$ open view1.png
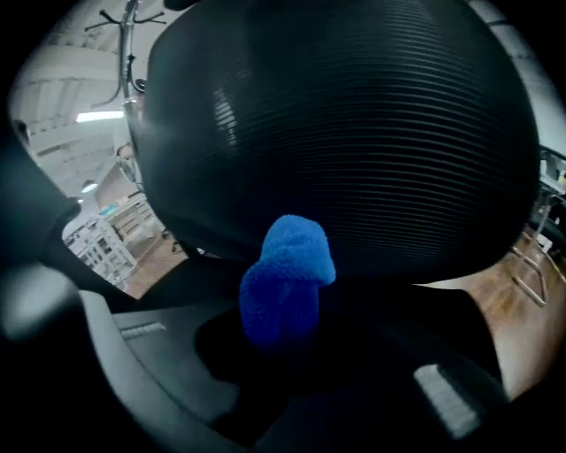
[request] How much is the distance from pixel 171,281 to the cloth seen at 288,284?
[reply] ~24.2 centimeters.
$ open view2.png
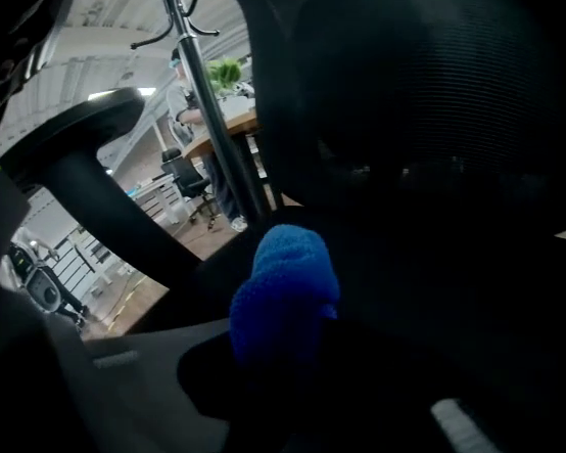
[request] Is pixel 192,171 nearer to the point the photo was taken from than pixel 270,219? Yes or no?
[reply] No.
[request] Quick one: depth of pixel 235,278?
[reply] ~14.4 centimeters.
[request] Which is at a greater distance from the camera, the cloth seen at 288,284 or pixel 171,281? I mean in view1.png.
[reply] Pixel 171,281.
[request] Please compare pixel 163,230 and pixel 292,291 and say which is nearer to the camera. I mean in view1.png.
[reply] Pixel 292,291.
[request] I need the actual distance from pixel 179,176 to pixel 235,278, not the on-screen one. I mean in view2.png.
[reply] ~231.0 centimeters.
